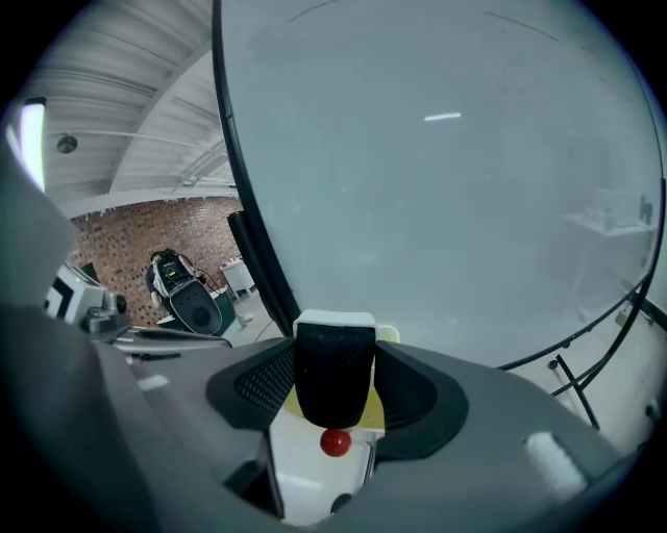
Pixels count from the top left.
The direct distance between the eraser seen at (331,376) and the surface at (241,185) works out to 19 cm.
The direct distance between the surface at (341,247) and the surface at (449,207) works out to 10 cm.
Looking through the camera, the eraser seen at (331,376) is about 9 cm away.
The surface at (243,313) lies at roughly 237 cm from the camera.
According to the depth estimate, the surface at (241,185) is 14 cm from the camera.
